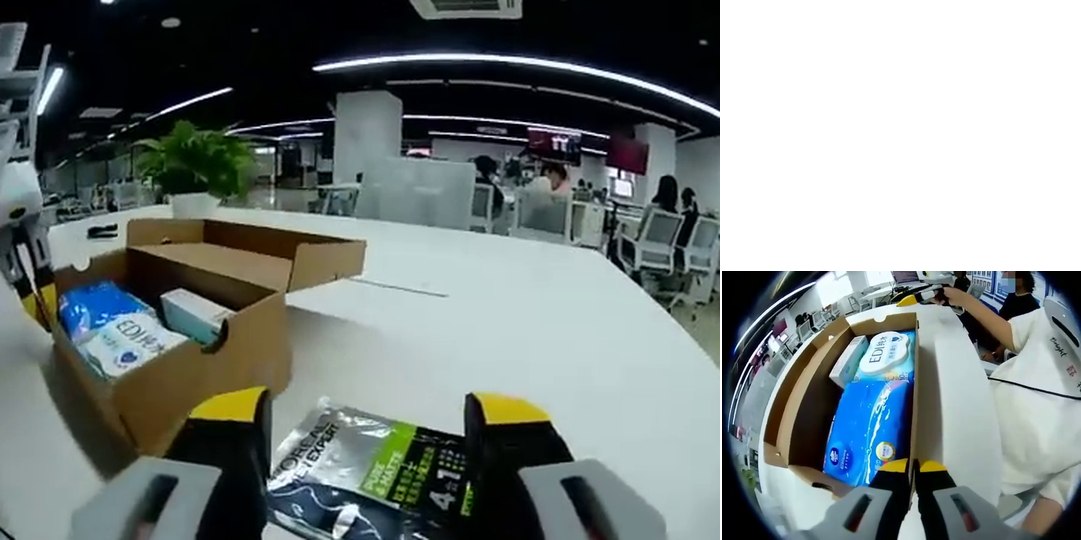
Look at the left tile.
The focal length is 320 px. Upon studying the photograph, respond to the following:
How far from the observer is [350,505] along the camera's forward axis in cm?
15.0

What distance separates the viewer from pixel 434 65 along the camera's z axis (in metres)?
3.623

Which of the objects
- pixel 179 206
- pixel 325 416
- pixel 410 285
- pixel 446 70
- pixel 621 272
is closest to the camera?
pixel 325 416

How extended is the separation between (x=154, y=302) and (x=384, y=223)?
34.06 inches

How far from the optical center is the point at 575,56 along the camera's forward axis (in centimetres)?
221.4

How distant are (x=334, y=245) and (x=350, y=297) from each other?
18.7 centimetres

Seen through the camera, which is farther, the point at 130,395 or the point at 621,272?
the point at 621,272

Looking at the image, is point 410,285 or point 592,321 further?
point 410,285

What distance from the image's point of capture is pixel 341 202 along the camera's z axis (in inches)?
167.63

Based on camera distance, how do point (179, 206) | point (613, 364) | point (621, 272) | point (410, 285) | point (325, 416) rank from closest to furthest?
point (325, 416), point (613, 364), point (410, 285), point (621, 272), point (179, 206)

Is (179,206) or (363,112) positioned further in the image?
(363,112)

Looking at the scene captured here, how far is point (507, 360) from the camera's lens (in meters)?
0.303

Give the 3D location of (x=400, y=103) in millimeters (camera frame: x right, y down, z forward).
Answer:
(729, -2966, 5021)

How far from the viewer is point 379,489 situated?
6.33 inches

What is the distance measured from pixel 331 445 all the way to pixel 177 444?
0.151 meters

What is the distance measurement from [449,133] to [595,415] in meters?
5.228

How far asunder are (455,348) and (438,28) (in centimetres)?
333.5

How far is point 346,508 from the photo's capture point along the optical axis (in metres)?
0.148

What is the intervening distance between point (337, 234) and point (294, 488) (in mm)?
763

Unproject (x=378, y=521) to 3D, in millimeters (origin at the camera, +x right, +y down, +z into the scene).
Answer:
(11, 147, 139)

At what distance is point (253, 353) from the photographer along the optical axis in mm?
211

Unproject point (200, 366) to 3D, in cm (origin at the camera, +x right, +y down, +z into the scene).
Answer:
(-9.5, 5.9, 16.5)

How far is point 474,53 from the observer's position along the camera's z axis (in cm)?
280.3
